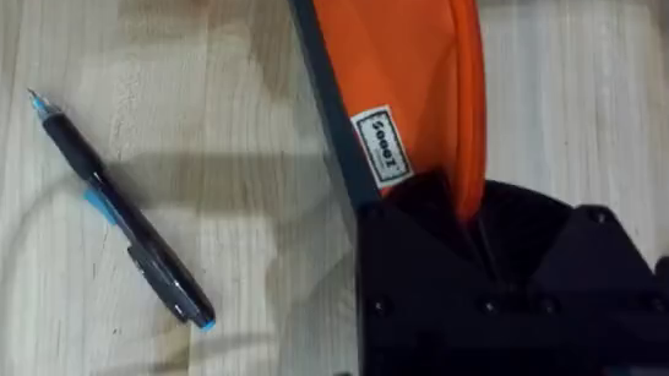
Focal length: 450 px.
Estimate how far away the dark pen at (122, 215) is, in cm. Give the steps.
Actual size ≈ 15.1 cm
Endpoints: (28, 90), (208, 329)
Apparent size = √((208 - 28)² + (329 - 90)²) = 299 px
Depth = focal length · actual size / apparent size = 450 · 15.1 / 299 = 22.7 cm
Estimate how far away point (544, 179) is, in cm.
28.2
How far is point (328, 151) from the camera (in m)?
0.255
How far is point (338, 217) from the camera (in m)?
0.251
